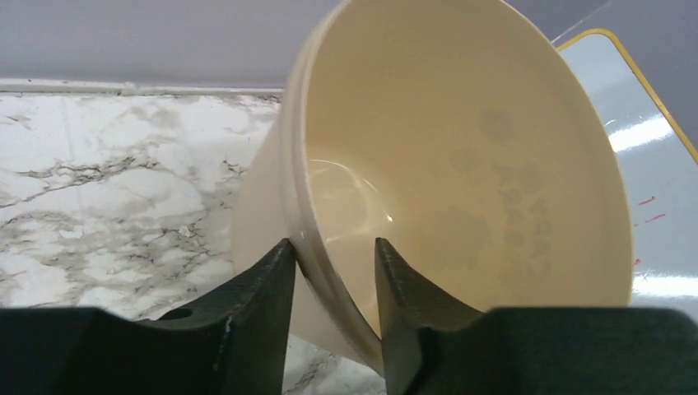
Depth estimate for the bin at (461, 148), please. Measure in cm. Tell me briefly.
The bin at (461, 148) has a depth from the camera of 26.6 cm.
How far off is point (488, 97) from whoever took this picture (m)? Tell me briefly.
The estimated depth of point (488, 97) from the camera is 0.246 m.
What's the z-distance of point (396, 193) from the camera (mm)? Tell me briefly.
Relative to the camera, point (396, 193) sits at a depth of 289 mm.
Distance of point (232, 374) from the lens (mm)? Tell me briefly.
Point (232, 374) sits 65 mm from the camera.
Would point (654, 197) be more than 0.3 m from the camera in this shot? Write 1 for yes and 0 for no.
1
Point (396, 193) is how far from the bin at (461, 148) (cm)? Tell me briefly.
Taking depth into account, the bin at (461, 148) and point (396, 193) are 6.1 cm apart.
